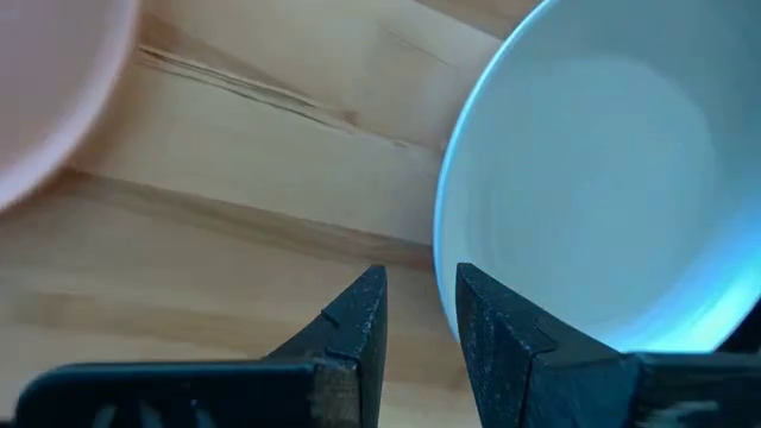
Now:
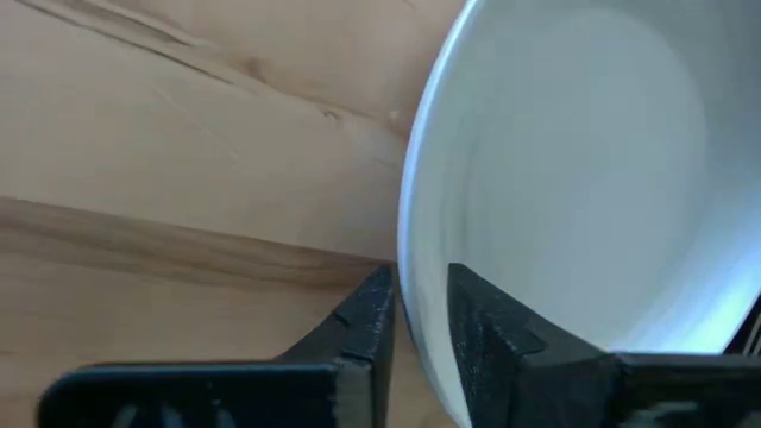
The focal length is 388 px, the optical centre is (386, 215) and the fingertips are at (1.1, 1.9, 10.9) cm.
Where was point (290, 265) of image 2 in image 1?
[367, 247]
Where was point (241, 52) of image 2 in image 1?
[344, 108]
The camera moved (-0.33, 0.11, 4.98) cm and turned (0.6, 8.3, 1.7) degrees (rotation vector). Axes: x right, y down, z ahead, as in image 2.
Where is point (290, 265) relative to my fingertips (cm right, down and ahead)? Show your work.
Same point in image 1: (367, 247)
Lens distortion: small
With the camera's turn undone = (367, 247) rotated by (-0.6, -8.3, -1.7) degrees = (311, 253)
Disparity in x = 311 - 290 = 21 px
Pixels from centre = 311 - 386 = -75 px
Depth = (focal length * move right - pixels from centre * move ahead) / disparity = (388 * (-0.33) - (-75) * 4.98) / 21 = (-128.04 - (-373.5)) / 21 = 245.46 / 21 = 11.7 cm
Right of the camera = (x - centre x) * depth / focal length = (290 - 386) * 11.7 / 388 = -2.9 cm
Down from the camera = (y - centre y) * depth / focal length = (265 - 215) * 11.7 / 388 = 1.5 cm
Offset = (right, down, depth) - fingertips = (-2.9, 1.5, 11.7) - (1.1, 1.9, 10.9) = (-4.0, -0.4, 0.8) cm
Between the fingers? maybe
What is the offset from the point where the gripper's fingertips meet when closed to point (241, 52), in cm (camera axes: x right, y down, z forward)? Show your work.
Same point in image 1: (344, 108)
Lens distortion: small
With the camera's turn undone = (344, 108) rotated by (-0.6, -8.3, -1.7) degrees = (283, 112)
Disparity in y = 112 - 52 = 60 px
Pixels from centre = 112 - 215 = -103 px
Depth = (focal length * move down - pixels from centre * move ahead) / disparity = (388 * 0.11 - (-103) * 4.98) / 60 = (42.68 - (-512.94)) / 60 = 555.62 / 60 = 9.3 cm
Right of the camera = (x - centre x) * depth / focal length = (241 - 386) * 9.3 / 388 = -3.5 cm
Down from the camera = (y - centre y) * depth / focal length = (52 - 215) * 9.3 / 388 = -3.9 cm
Offset = (right, down, depth) - fingertips = (-3.5, -3.9, 9.3) - (1.1, 1.9, 10.9) = (-4.6, -5.8, -1.6) cm
Between the fingers? no
